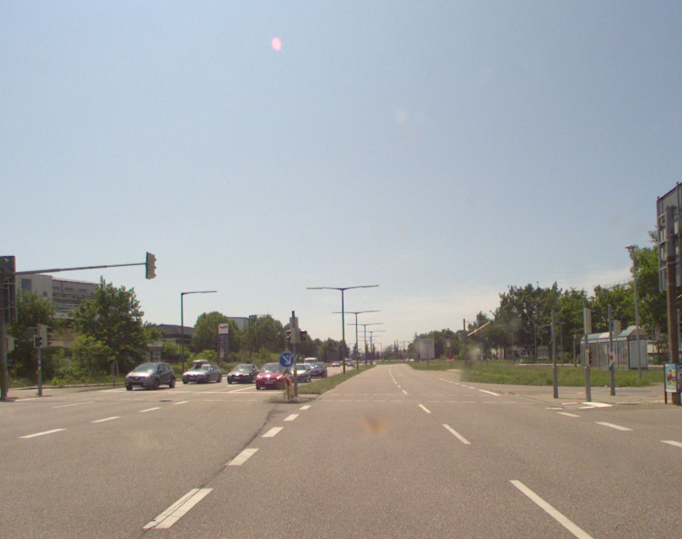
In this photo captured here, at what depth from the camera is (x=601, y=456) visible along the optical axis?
7637mm

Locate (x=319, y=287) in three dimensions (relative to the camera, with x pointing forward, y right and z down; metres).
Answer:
(54.49, -2.09, 1.99)

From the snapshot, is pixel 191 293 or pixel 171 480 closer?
pixel 171 480

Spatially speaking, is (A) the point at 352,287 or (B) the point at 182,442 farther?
(A) the point at 352,287

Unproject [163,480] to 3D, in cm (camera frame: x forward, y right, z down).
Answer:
(665, -230, 271)

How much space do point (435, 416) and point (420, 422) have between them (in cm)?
160

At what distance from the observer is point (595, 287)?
2659 inches

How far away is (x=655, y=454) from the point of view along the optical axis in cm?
780

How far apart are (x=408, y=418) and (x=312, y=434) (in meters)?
3.65

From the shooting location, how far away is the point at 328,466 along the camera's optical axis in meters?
7.39

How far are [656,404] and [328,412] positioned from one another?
9900 millimetres

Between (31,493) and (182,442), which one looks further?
(182,442)

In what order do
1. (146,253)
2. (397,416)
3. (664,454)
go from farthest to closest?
(146,253) → (397,416) → (664,454)

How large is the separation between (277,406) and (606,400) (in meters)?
11.2

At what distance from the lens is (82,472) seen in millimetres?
7303

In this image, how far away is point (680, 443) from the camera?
343 inches

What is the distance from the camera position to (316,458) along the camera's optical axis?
26.3 feet

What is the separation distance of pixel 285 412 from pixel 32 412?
8301mm

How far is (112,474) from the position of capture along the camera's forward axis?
7204 mm

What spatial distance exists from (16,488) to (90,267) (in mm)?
20375

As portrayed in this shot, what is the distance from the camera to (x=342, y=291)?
54.2 m

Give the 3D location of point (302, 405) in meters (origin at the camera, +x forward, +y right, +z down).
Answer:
(17.85, -1.31, 4.66)

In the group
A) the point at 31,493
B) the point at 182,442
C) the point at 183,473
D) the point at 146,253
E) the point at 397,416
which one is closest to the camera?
the point at 31,493
